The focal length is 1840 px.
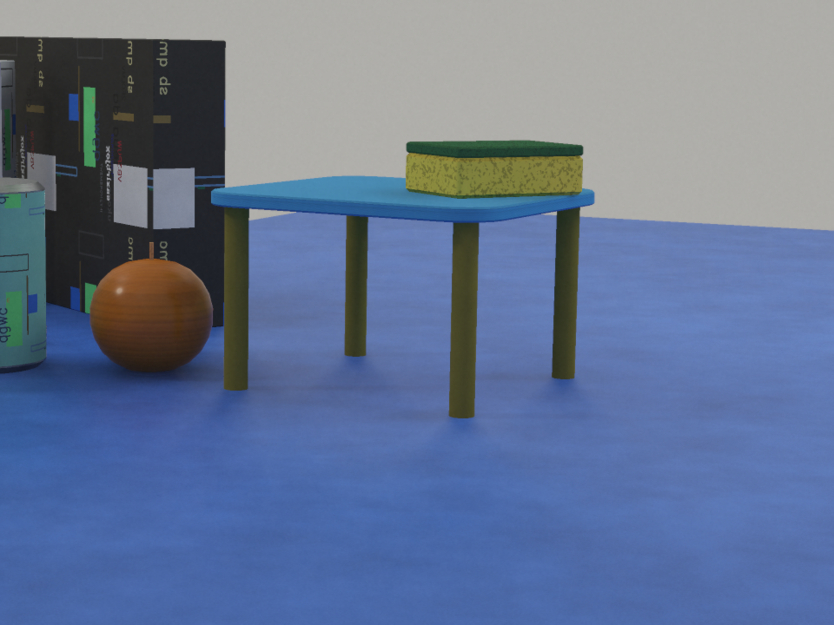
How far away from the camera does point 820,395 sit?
3.455ft

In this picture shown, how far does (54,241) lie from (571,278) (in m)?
0.445

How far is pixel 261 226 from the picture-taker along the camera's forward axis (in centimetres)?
196.4

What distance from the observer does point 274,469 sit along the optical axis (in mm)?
845

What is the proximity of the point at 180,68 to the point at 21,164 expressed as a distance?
0.722 ft

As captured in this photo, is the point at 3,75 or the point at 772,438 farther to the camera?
the point at 3,75

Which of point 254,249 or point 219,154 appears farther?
point 254,249

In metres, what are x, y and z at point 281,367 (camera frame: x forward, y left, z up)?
(1.109, 0.082, -0.033)

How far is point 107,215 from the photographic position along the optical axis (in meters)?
1.274

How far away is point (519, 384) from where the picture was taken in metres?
1.068

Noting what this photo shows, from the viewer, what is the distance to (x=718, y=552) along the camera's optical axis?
2.357 ft

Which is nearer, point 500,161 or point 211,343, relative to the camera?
point 500,161

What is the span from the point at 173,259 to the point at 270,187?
0.678 ft

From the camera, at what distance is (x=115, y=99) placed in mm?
1252

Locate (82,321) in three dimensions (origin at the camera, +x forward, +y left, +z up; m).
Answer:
(1.275, 0.232, -0.006)

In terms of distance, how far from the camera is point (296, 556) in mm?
701

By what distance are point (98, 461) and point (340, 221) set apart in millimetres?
1190
